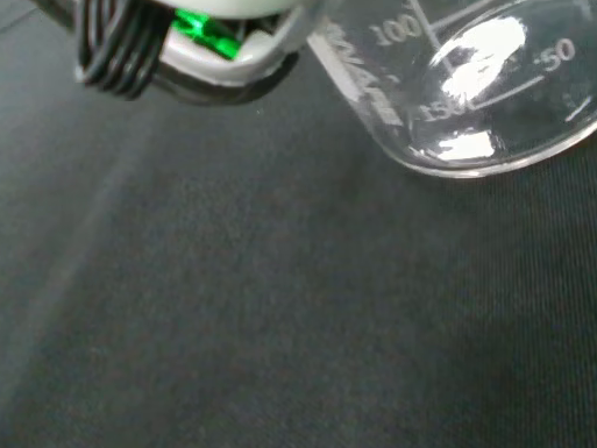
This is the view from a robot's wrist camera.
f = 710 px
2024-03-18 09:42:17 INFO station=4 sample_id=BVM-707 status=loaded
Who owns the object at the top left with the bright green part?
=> Can't tell from the photo.
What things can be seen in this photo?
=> A clear beaker, a white device with a bright green part, a coiled black cable and a dark fabric surface are in view.
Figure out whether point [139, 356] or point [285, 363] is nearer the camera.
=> point [285, 363]
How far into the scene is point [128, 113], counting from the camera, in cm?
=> 26.6 cm
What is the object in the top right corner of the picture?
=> It is a clear beaker with white measurement markings.
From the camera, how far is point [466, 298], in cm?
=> 12.2 cm
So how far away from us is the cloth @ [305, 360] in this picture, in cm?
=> 13.4 cm
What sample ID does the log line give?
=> The sample ID in the log line is BVM-707.
